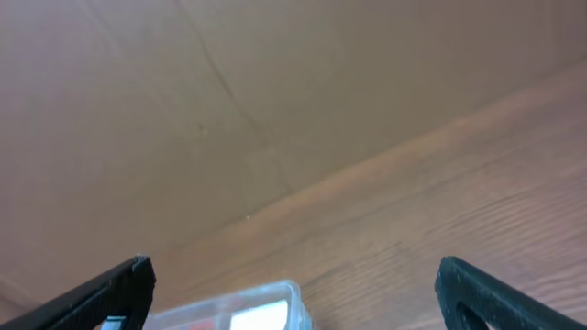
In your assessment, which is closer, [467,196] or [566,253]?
[566,253]

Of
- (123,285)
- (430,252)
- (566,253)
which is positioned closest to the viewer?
(123,285)

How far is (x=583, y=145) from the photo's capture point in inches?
16.91

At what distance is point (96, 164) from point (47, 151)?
100 millimetres

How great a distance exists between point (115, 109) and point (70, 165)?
0.596ft

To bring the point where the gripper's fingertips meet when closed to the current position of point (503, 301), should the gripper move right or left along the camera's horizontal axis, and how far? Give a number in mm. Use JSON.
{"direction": "right", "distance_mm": 46}

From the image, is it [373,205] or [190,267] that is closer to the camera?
[373,205]

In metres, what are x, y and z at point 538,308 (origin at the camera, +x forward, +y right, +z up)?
(0.060, 0.051, -0.030)

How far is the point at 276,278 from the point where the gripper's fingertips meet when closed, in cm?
45.2

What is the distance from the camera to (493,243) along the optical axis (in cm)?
37.9

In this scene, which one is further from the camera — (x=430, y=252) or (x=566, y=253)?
(x=430, y=252)

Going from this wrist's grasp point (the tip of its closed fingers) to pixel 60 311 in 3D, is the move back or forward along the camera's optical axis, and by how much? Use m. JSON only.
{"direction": "back", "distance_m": 0.033}

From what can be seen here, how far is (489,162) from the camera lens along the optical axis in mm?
489

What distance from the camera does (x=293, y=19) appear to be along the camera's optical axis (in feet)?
1.728

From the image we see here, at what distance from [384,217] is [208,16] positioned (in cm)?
46.5

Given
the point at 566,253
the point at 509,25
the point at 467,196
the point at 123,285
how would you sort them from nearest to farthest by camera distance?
the point at 123,285 → the point at 566,253 → the point at 467,196 → the point at 509,25

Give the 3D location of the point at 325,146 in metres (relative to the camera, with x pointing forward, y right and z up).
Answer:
(0.644, 0.074, 0.038)

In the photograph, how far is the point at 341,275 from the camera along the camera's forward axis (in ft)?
1.489

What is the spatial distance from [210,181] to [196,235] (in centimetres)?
16.5

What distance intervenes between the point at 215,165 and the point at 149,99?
18.9cm

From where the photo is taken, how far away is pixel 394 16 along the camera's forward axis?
530 mm

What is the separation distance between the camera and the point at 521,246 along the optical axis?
36.0 centimetres

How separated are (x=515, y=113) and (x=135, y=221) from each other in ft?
2.798

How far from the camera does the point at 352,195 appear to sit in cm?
59.3

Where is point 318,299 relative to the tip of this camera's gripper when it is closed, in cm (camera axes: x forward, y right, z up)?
(34.6, 4.2, -16.7)

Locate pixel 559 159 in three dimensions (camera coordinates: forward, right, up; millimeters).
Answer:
(429, 391, 5)

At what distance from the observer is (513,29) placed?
54.3 cm
